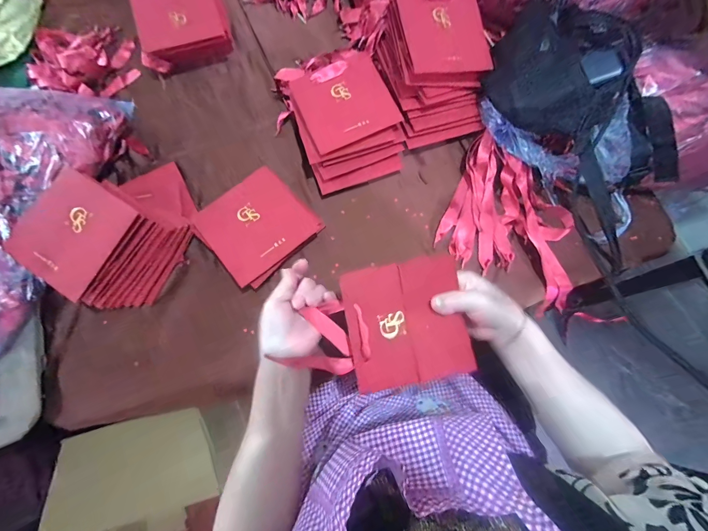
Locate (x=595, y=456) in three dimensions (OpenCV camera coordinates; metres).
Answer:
(0.263, 0.208, 0.334)

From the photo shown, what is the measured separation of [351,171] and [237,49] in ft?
1.170

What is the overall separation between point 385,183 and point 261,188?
19.9 centimetres

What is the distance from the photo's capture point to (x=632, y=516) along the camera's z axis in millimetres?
230

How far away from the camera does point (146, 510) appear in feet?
2.468

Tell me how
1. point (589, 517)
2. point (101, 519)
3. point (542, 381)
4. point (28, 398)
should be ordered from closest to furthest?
1. point (589, 517)
2. point (542, 381)
3. point (28, 398)
4. point (101, 519)

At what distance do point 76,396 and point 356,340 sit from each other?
0.395 m

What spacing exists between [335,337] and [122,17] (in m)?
0.760

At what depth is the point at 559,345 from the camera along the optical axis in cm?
90.2

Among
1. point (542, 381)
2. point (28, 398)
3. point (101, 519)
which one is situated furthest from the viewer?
point (101, 519)

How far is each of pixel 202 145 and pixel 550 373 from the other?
0.626 m

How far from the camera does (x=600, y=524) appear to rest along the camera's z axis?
235 mm

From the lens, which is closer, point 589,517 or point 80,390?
point 589,517

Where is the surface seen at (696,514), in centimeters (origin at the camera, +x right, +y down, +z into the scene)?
(23.8, 17.3, 21.3)

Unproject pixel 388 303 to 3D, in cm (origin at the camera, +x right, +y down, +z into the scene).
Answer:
(4.1, 4.5, 36.2)

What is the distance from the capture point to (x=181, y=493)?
2.724ft

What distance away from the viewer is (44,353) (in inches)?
16.87

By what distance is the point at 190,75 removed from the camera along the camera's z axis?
578 millimetres

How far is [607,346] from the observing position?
87.7cm

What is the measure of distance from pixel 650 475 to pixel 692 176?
0.483 m

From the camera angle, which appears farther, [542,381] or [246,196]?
[246,196]

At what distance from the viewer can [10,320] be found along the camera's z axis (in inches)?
15.88

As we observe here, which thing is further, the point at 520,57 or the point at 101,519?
the point at 101,519
